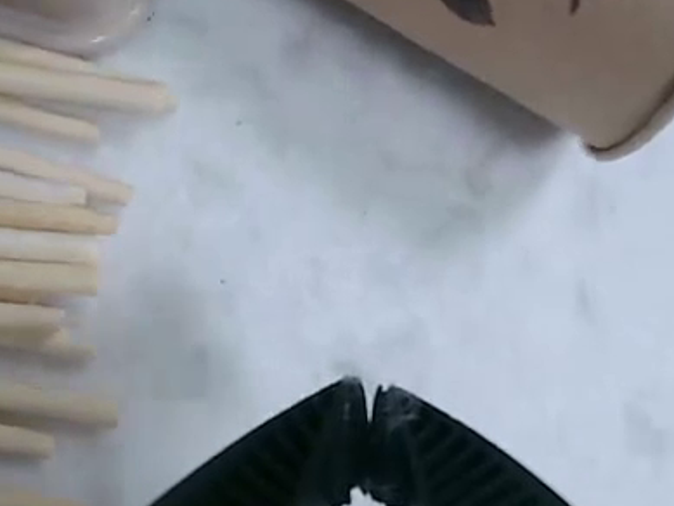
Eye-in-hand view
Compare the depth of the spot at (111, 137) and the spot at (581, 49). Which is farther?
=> The spot at (111, 137)
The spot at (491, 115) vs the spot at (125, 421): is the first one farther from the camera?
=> Yes
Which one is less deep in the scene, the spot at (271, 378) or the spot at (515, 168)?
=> The spot at (271, 378)
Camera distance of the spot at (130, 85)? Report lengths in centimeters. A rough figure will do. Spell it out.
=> Seventeen centimetres
